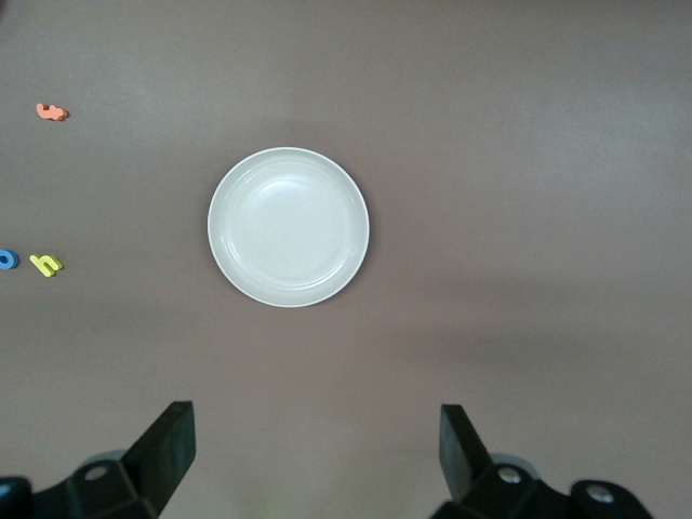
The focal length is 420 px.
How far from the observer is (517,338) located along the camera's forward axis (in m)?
0.57

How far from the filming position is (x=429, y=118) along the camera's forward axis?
0.52 meters

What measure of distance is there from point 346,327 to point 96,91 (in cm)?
42.9

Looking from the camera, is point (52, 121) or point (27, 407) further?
point (27, 407)

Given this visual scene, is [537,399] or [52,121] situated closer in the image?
[52,121]

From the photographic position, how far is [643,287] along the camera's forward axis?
0.56 meters

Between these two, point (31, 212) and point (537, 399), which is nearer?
point (31, 212)

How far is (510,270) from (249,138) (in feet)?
1.24

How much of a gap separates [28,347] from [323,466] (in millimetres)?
446

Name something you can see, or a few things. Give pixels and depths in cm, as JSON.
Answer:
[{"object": "beige plate", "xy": [289, 227], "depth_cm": 53.5}]

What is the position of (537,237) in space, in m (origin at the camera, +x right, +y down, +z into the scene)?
(0.248, -0.031, 0.546)

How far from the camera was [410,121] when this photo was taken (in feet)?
1.69

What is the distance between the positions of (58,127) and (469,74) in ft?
1.67

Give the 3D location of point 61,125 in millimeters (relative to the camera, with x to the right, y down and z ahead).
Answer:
(-356, -168, 513)

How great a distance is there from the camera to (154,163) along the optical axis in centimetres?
52.3

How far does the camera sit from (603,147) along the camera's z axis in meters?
0.52

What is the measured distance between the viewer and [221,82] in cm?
50.5

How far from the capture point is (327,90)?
19.99 inches
